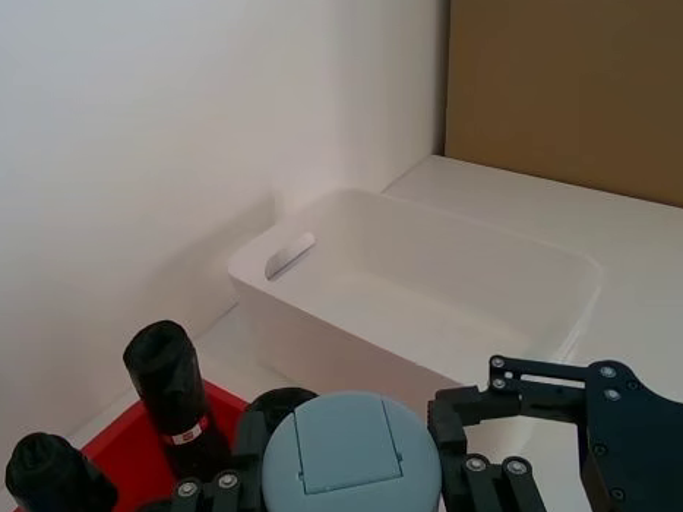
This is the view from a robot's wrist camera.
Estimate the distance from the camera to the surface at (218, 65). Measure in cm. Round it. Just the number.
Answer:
55
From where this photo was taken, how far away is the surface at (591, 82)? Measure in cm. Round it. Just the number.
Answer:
78
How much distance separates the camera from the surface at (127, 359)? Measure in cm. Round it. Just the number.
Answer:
37
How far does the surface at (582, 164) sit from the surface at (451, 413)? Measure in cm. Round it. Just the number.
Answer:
75
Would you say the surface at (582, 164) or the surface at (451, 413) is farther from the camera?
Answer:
surface at (582, 164)
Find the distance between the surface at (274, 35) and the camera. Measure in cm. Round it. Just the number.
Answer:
60
